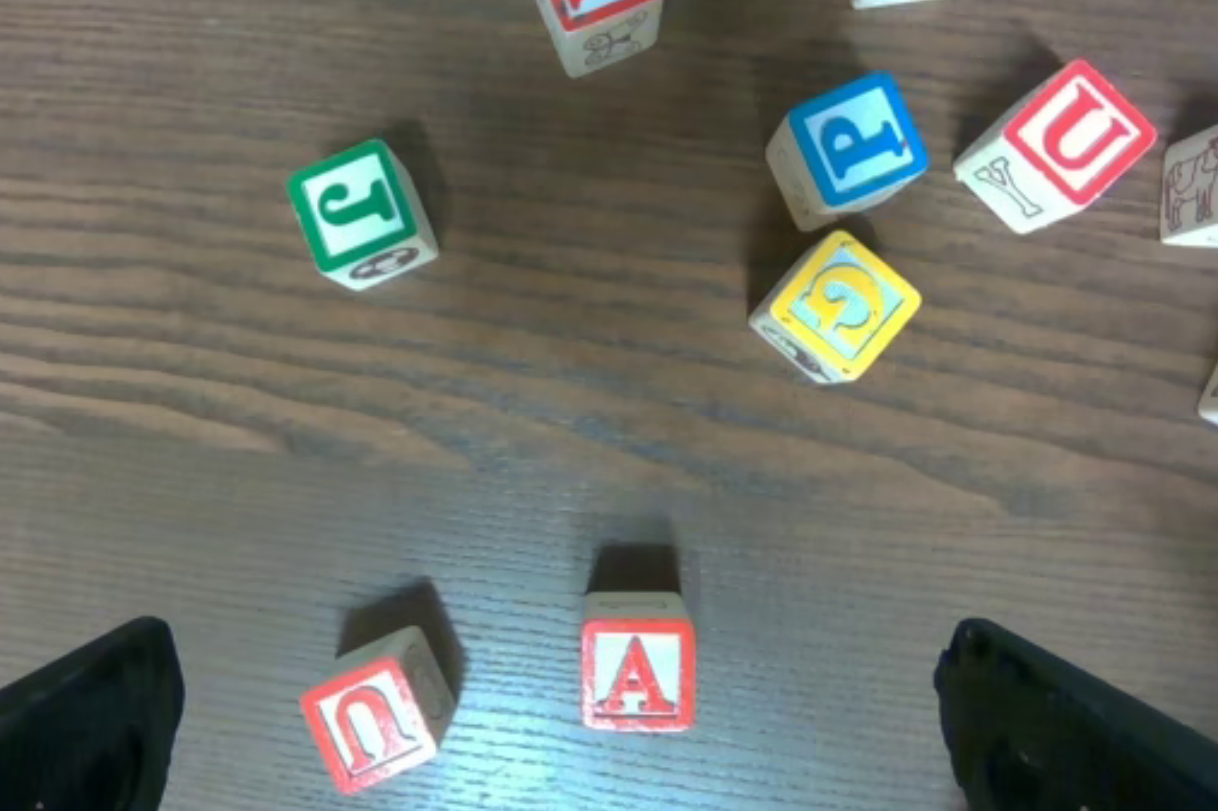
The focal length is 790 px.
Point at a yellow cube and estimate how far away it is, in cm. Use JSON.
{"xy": [836, 306], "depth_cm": 20.7}
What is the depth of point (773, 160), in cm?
23.2
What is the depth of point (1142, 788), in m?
0.06
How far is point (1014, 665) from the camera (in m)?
0.08
